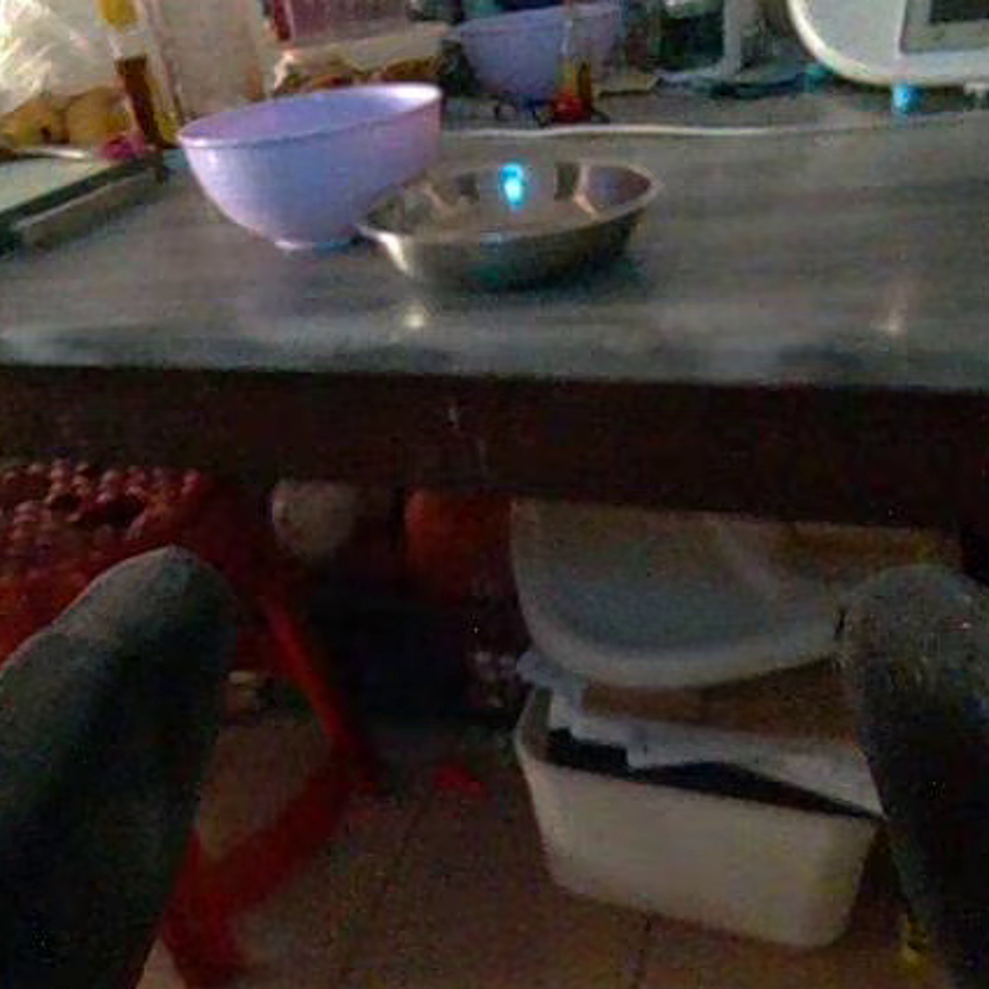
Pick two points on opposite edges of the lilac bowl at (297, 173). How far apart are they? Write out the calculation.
Physical size: about 12.0 cm
Endpoints: (203, 190), (439, 148)
Size in pixels = sqrt((439 - 203)^2 + (190 - 148)^2) = 240 px
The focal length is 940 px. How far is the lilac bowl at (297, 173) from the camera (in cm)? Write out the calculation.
Distance from the camera = focal length * physical size / size in pixels = 940 * 12.0 / 240 = 47.0 cm
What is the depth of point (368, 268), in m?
0.45
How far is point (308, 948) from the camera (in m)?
1.10
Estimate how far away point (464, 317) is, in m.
0.39
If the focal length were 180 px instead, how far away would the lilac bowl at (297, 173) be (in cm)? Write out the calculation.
Distance from the camera = focal length * physical size / size in pixels = 180 * 12.0 / 240 = 9.0 cm
